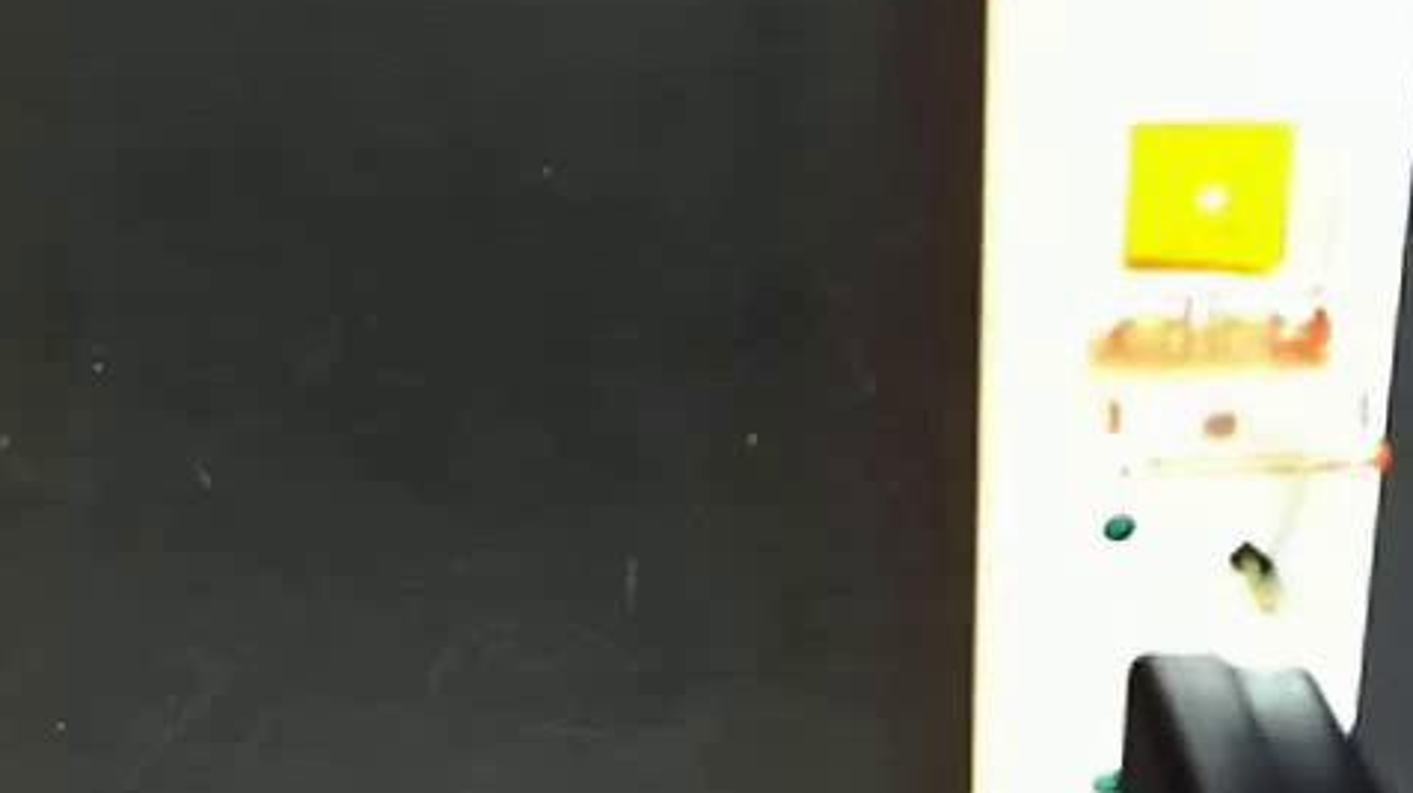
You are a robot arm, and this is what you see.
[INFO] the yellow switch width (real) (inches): 0.8
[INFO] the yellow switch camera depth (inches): 11.3
